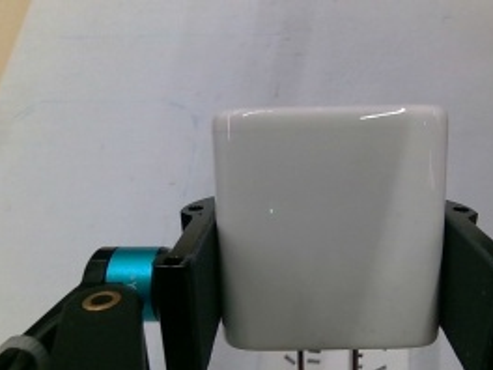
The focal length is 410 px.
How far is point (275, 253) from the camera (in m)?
0.088
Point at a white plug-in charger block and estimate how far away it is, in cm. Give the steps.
Position in the image: (329, 172)
Opposite edges: (330, 109), (330, 348)
Span in pixels = 348 - 109 = 239 px
Real span ≈ 5.3 cm
Depth = focal length · real span / span in pixels = 410 · 5.3 / 239 = 9.1 cm
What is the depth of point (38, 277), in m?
0.320
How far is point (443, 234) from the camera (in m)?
0.090
